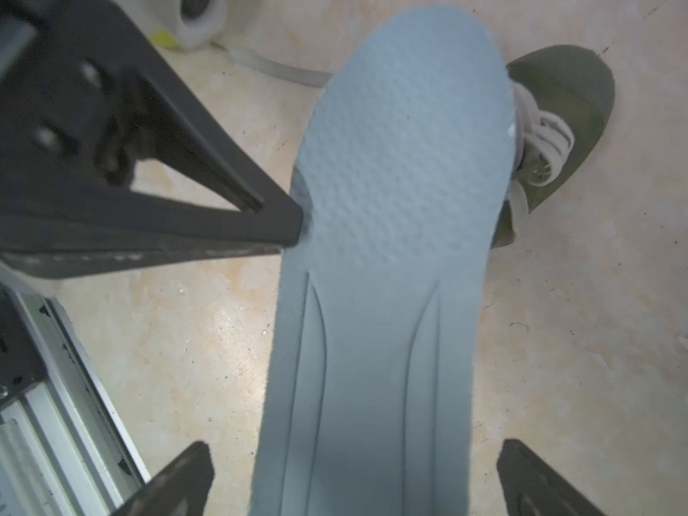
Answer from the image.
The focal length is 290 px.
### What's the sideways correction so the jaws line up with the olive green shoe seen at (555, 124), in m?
0.121 to the right

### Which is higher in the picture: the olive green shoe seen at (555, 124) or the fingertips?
the olive green shoe seen at (555, 124)

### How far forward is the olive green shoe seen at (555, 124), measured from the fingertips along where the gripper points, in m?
0.139

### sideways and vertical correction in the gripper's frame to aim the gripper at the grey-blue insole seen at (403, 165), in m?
0.014 to the right, then 0.075 up

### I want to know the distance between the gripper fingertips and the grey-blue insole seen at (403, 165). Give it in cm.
8.5

